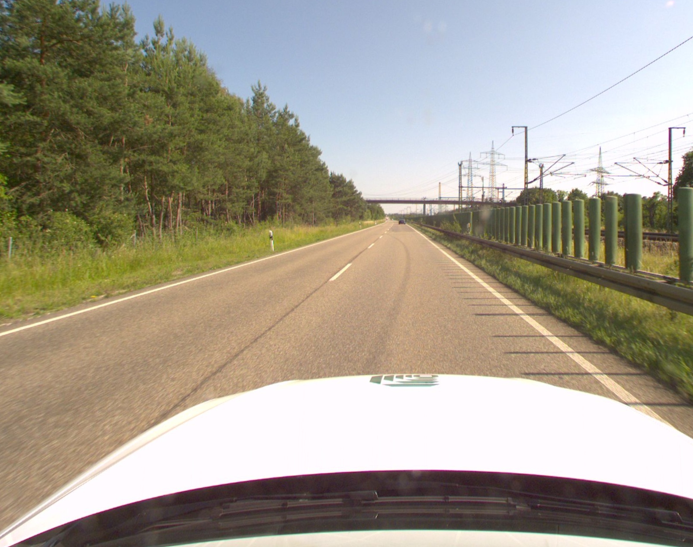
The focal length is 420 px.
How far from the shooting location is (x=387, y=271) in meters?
12.5

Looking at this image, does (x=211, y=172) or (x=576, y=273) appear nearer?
(x=576, y=273)

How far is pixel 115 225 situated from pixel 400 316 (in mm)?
12341

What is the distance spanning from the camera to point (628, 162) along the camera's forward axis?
128ft

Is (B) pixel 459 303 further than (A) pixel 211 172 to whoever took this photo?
No

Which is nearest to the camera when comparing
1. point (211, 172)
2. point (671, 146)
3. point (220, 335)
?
point (220, 335)

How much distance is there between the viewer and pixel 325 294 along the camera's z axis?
28.8ft

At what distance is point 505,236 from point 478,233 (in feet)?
17.0

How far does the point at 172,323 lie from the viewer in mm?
6799

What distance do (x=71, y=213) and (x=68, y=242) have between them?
208cm

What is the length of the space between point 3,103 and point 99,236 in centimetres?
459

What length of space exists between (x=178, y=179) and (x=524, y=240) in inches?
624

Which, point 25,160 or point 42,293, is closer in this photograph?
point 42,293

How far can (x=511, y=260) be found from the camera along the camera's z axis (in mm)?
12813

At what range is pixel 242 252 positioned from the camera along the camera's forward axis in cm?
2165

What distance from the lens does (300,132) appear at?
168 ft

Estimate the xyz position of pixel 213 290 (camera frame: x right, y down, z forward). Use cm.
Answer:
(-288, 34, 991)

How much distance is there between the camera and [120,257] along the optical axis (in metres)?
13.1

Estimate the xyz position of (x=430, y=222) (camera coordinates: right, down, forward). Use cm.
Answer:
(1065, -632, 5118)

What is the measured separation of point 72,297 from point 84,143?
36.6 feet

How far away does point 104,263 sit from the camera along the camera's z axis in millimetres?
12571

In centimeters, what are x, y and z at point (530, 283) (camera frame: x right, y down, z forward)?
(382, 22, 836)

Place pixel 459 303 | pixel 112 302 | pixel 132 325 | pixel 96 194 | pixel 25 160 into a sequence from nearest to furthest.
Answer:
pixel 132 325 < pixel 459 303 < pixel 112 302 < pixel 25 160 < pixel 96 194
